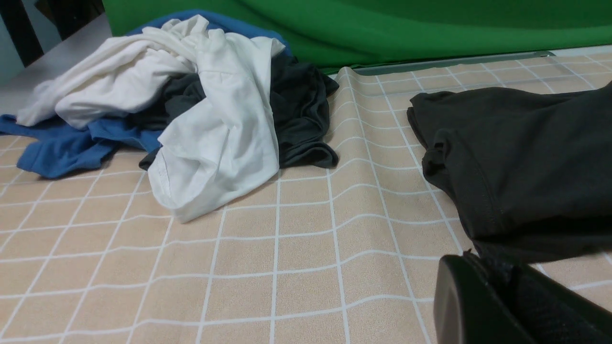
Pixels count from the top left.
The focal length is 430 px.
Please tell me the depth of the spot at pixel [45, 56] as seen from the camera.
Around 0.812m
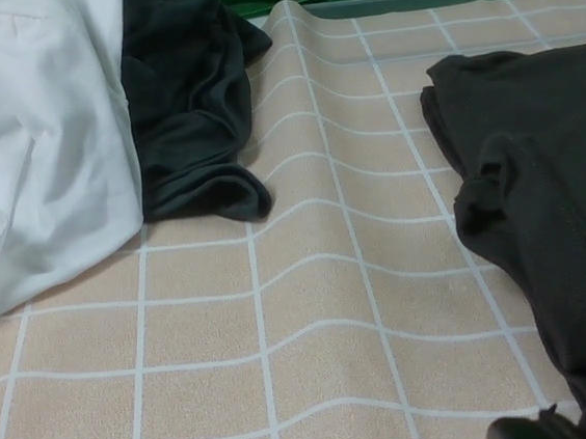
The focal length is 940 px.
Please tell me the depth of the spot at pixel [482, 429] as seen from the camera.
Around 0.314m
